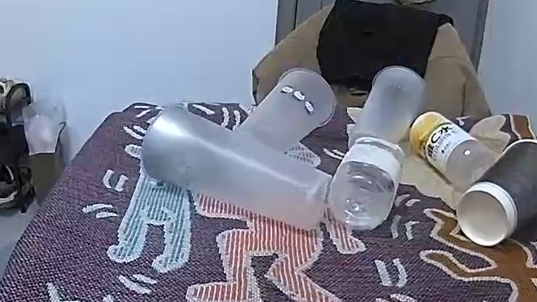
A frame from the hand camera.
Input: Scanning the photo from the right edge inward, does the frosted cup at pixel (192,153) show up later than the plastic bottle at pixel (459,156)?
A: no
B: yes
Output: B: yes
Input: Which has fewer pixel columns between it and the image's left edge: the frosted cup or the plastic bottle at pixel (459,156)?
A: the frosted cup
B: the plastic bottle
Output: A: the frosted cup
